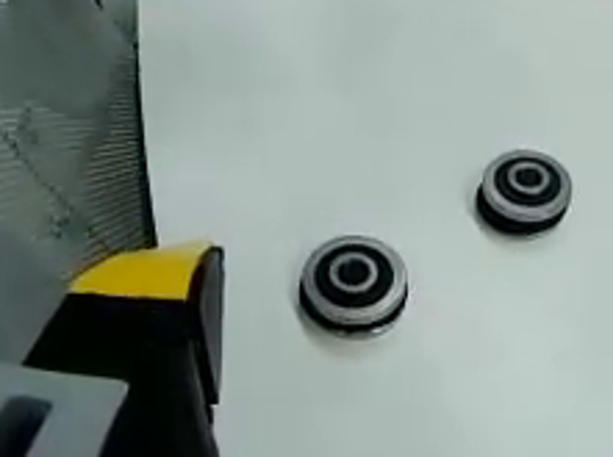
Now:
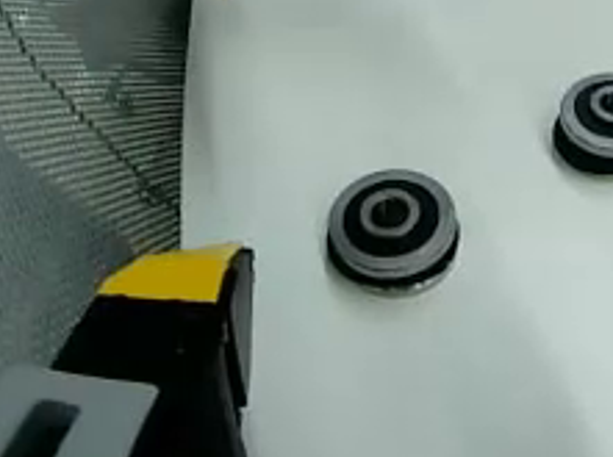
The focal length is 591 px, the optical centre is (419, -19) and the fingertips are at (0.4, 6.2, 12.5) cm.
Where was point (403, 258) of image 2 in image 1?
[365, 310]
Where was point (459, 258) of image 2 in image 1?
[409, 308]
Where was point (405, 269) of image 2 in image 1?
[367, 317]
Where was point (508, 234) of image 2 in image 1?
[446, 285]
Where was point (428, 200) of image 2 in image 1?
[384, 263]
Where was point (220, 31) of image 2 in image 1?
[165, 92]
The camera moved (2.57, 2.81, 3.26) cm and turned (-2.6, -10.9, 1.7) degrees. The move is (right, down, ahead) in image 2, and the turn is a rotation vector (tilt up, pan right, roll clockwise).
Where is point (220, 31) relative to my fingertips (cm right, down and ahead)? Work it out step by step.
In image 1: (165, 92)
Lens distortion: too large to triangulate
Depth ≈ 31.2 cm
Right of the camera ≈ -11.0 cm
Down from the camera ≈ 2.8 cm
Offset = (right, down, depth) − fingertips = (-11.0, 2.8, 31.2) − (0.4, 6.2, 12.5) = (-11.4, -3.4, 18.7) cm
Would the fingertips close on that exact spot? no
